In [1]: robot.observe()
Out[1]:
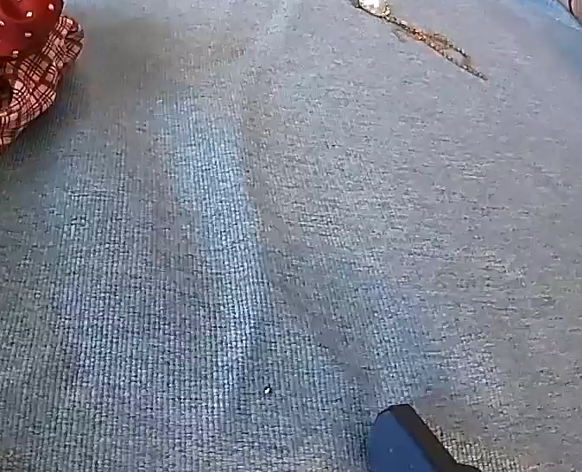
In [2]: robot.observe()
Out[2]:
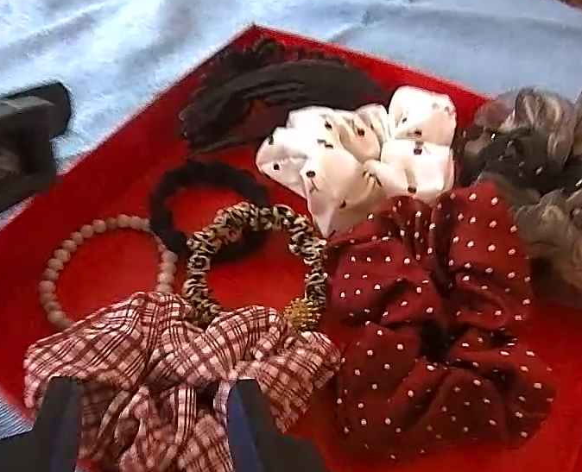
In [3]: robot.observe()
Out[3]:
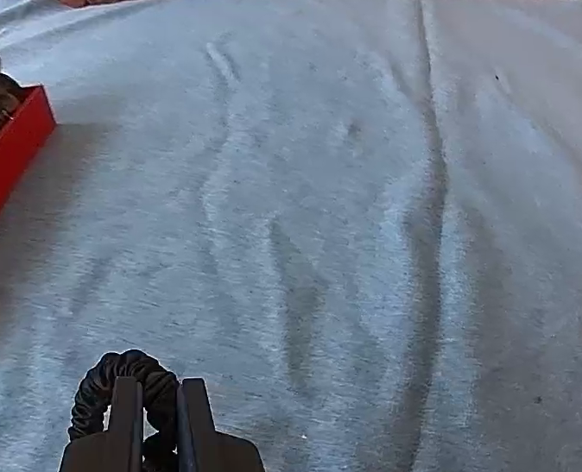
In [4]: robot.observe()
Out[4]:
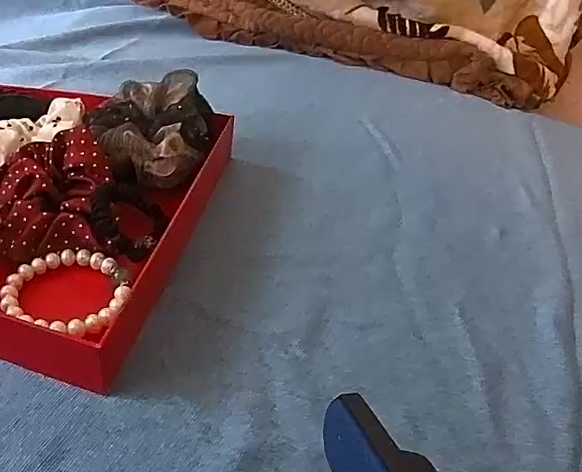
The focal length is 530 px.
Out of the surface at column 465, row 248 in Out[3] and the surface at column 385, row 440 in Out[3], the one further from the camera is the surface at column 465, row 248 in Out[3].
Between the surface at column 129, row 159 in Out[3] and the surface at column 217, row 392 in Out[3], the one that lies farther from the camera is the surface at column 129, row 159 in Out[3].
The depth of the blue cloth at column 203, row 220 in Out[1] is 0.154 meters.
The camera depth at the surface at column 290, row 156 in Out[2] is 0.214 meters.
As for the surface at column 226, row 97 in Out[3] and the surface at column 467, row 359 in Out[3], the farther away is the surface at column 226, row 97 in Out[3].
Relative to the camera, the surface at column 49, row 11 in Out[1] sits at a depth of 0.135 meters.
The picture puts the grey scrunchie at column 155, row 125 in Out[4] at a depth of 0.348 meters.
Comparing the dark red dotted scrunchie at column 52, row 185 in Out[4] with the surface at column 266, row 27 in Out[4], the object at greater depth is the surface at column 266, row 27 in Out[4].
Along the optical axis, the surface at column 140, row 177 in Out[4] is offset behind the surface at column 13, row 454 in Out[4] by 0.138 meters.
